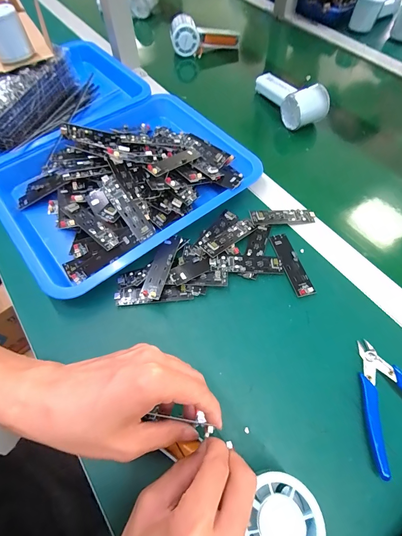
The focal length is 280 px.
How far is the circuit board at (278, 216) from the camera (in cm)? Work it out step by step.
Edges: (250, 218), (315, 216)
Real size ~ 8.9 cm
Size in pixels = sqrt((315 - 250)**2 + (218 - 216)**2) = 65 px
Depth = focal length * real size / size in pixels = 280 * 8.9 / 65 = 38.3 cm
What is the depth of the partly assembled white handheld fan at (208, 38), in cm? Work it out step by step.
Edges: (170, 24), (238, 49)
Real size ~ 15.8 cm
Size in pixels = sqrt((238 - 170)**2 + (49 - 24)**2) = 72 px
Depth = focal length * real size / size in pixels = 280 * 15.8 / 72 = 61.4 cm
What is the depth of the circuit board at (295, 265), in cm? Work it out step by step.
Edges: (275, 235), (307, 296)
Real size ~ 8.7 cm
Size in pixels = sqrt((307 - 275)**2 + (296 - 235)**2) = 69 px
Depth = focal length * real size / size in pixels = 280 * 8.7 / 69 = 35.3 cm
